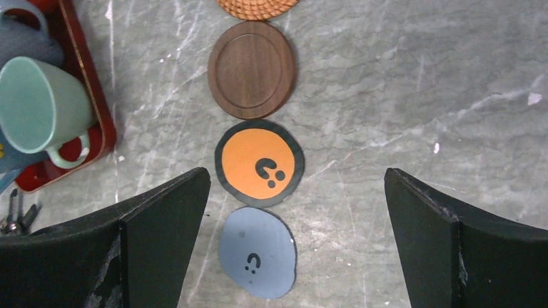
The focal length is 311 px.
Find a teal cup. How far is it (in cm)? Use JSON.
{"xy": [39, 105], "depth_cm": 31.5}
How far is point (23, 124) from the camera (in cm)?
31.4
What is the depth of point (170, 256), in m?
0.11
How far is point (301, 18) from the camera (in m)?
0.27
